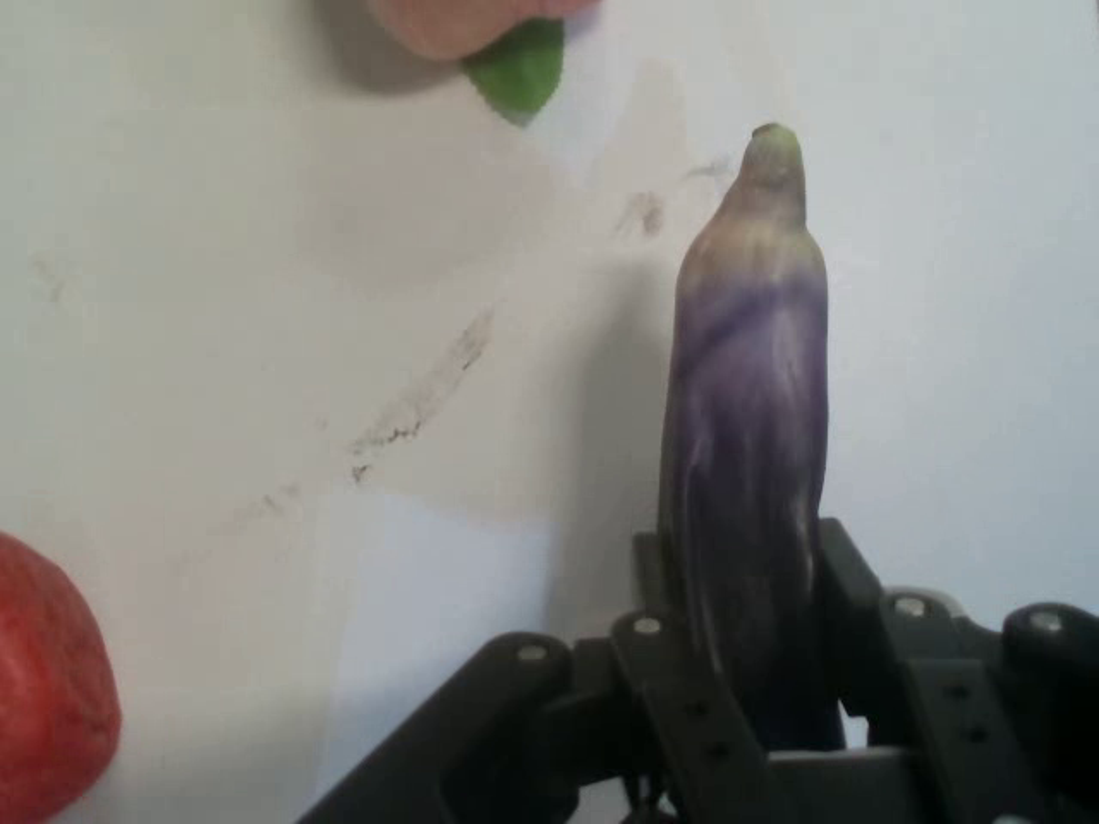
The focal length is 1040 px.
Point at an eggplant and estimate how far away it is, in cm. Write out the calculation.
Position in the image: (747, 431)
Edge pixels: (664, 441), (827, 435)
Size in pixels = √((827 - 664)² + (441 - 435)²) = 163 px
Physical size ≈ 2.6 cm
Depth = focal length · physical size / size in pixels = 1040 · 2.6 / 163 = 16.6 cm
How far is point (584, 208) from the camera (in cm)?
25.4
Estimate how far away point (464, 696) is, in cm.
12.4
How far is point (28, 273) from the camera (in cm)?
23.9
